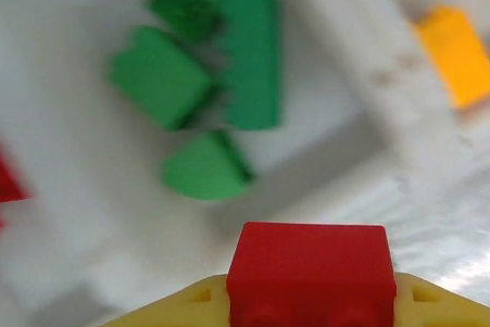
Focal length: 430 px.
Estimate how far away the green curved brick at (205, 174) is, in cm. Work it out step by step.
Real size ≈ 2.9 cm
Endpoints: (187, 144), (220, 199)
Size in the image = √((220 − 187)² + (199 − 144)²) = 64 px
Depth = focal length × real size ÷ size in the image = 430 × 2.9 ÷ 64 = 19.5 cm
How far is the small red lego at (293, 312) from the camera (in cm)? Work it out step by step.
Real size ≈ 2.8 cm
Endpoints: (230, 312), (392, 312)
Size in the image = 392 − 230 = 162 px
Depth = focal length × real size ÷ size in the image = 430 × 2.8 ÷ 162 = 7.4 cm
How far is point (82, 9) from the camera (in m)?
0.203
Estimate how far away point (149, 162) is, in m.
0.194
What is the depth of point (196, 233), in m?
0.201
